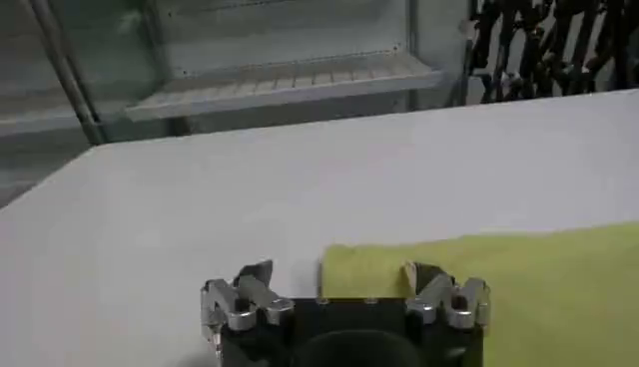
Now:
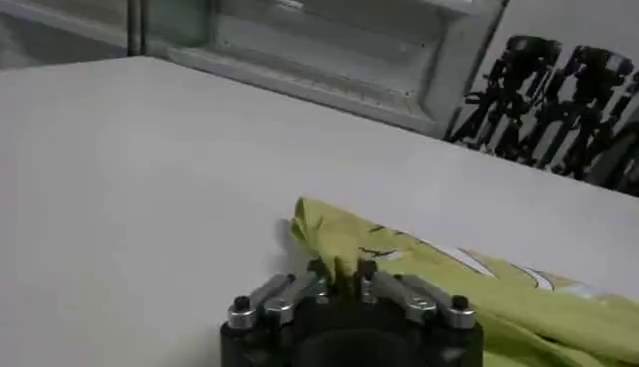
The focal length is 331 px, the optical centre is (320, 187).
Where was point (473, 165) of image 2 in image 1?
[542, 125]
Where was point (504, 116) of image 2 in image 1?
[520, 31]
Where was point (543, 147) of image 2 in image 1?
[570, 45]
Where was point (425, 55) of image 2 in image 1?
out of view
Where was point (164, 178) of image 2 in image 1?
out of view
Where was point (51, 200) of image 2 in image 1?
out of view
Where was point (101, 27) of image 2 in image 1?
[48, 114]
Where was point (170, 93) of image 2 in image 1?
[129, 198]
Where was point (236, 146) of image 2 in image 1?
[238, 262]
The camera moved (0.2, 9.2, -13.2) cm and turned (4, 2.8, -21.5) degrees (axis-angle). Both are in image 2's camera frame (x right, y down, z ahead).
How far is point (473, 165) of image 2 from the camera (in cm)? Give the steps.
Same point in image 1: (542, 125)
Lens distortion: small
With the camera's turn undone = (542, 125) rotated by (-4, -2.8, 21.5) degrees = (522, 229)
Shift in y = 229 - 165 = 64 px
Pixels from centre = 229 - 187 = 42 px
Depth = (focal length * move down - pixels from centre * move ahead) / shift = (331 * 9.2 - 42 * (-13.2)) / 64 = (3045.2 - (-554.4)) / 64 = 3599.6 / 64 = 56.2 cm
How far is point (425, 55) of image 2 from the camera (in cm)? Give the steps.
Same point in image 1: out of view, so can't triangulate
Depth by eye ≈ 131.7 cm
